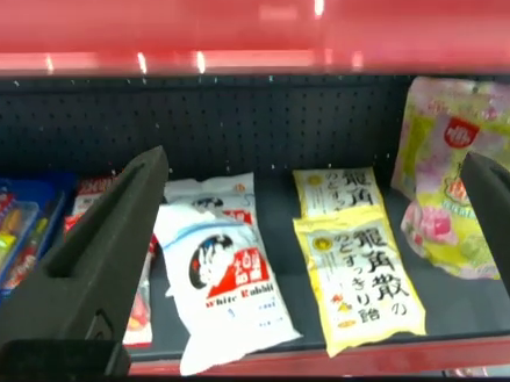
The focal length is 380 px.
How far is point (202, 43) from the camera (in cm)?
14.6
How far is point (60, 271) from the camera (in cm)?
8.1
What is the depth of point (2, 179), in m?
0.50
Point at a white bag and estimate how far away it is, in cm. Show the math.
Location: (234, 314)
Edge pixels: (191, 205), (241, 356)
Apparent span = √((241 − 191)² + (356 − 205)²) = 159 px
Physical span ≈ 17.0 cm
Depth = focal length × physical span ÷ apparent span = 380 × 17.0 ÷ 159 = 40.6 cm
